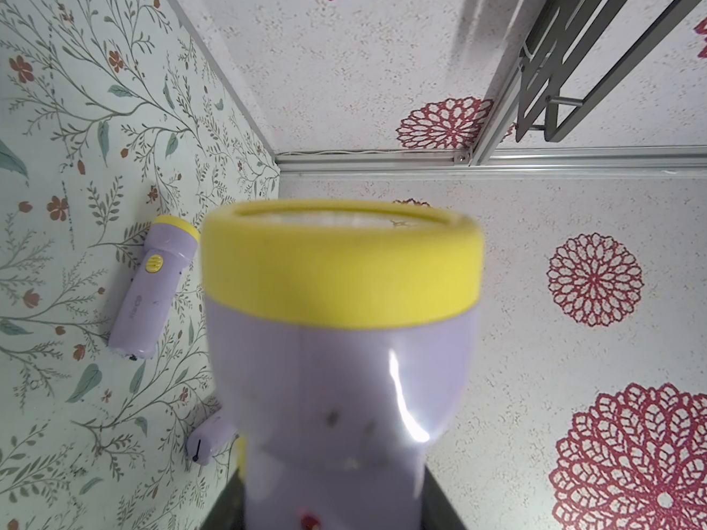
- Determine whether the point at (17, 12) or the point at (578, 300) is closer to the camera. Use a full sentence.
- When the point at (17, 12) and the point at (578, 300) are compared by distance to the camera, the closer is the point at (17, 12).
- How far does the point at (121, 30) sit from the point at (578, 300) (cm)? A rough figure will do. Use a full sentence.
- Between the point at (578, 300) and the point at (121, 30), the distance is 78 cm.
- Is the point at (597, 343) nearer to the camera than the point at (121, 30), or the other way round? Use a full sentence.
- In the comparison between the point at (121, 30) and the point at (597, 343), the closer to the camera is the point at (121, 30).
